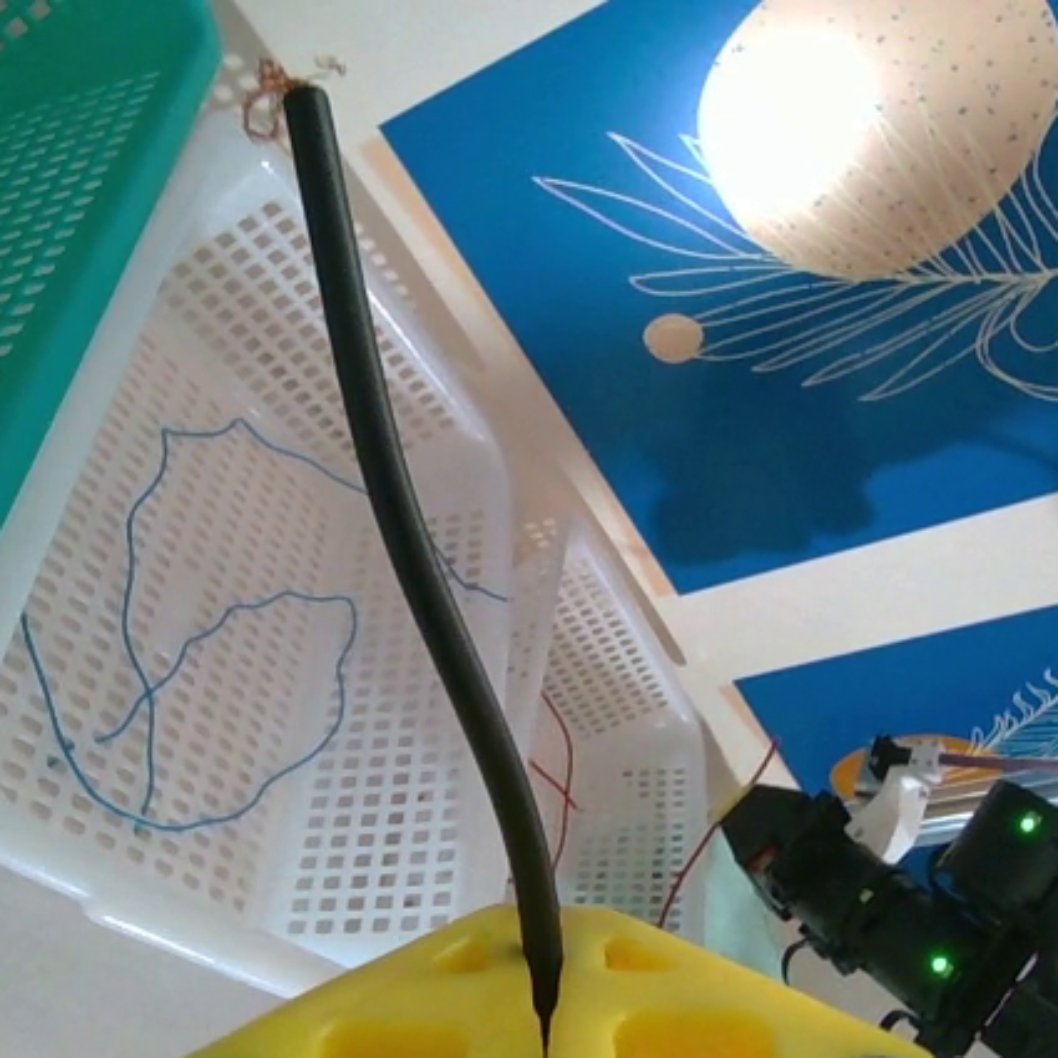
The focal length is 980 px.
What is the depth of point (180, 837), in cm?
42.2
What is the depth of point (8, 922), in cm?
35.0
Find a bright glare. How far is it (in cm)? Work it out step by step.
Position in the image: (790, 98)
Endpoints: (712, 68), (847, 170)
Span in the image = √((847 - 712)² + (170 - 68)²) = 169 px
Physical span ≈ 8.9 cm
Depth = focal length × physical span / span in the image = 980 × 8.9 / 169 = 51.6 cm
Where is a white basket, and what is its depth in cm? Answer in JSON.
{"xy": [369, 847], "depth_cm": 46.5}
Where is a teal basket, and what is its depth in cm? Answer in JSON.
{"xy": [48, 173], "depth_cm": 38.1}
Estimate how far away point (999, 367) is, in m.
0.594
